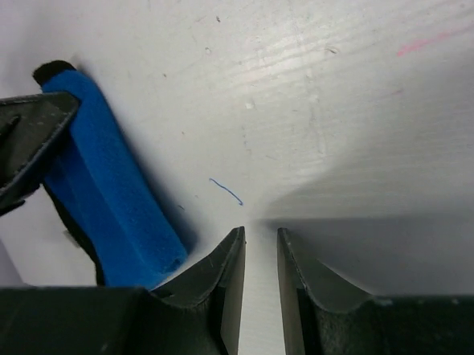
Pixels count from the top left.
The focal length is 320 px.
Prompt: For alignment with the blue towel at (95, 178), is a rightward move of the end effector required? Yes or no?
Response: No.

Prompt: Question for the scene: gripper goes 3 cm ahead in its facing direction — is the blue towel still beyond it? Yes or no?
Response: Yes.

